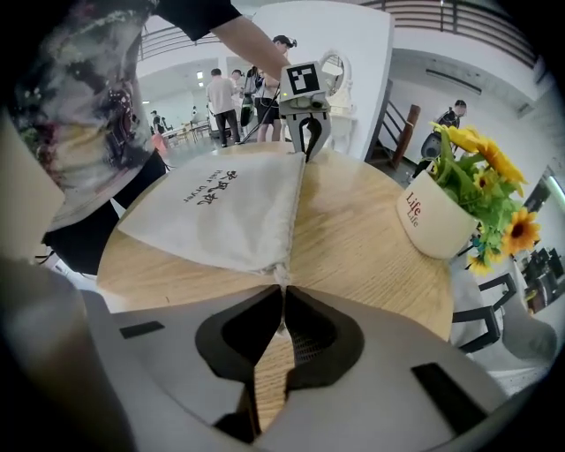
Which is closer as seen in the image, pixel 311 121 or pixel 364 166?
pixel 311 121

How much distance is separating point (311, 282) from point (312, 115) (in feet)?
1.00

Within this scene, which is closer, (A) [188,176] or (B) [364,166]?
(A) [188,176]

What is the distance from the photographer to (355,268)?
4.86 inches

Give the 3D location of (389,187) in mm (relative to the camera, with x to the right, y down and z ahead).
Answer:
(222, -72, 238)

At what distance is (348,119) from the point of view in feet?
3.88

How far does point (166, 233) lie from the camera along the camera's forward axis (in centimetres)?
13.7

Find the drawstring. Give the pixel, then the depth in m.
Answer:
(283, 285), 0.112 m

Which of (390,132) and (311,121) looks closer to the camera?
(311,121)

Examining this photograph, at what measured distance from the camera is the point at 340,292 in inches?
4.25

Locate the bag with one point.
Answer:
(221, 207)

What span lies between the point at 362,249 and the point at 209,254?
0.532 feet

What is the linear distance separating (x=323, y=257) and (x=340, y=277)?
0.03 m

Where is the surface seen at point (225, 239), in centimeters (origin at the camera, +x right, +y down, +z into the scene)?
(-6.0, 1.9, 12.7)

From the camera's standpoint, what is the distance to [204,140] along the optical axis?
339.5cm

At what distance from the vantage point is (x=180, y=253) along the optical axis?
0.12 metres

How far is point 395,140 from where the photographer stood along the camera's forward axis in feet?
6.58

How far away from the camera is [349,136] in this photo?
4.500 feet

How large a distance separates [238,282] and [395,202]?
27.7 cm
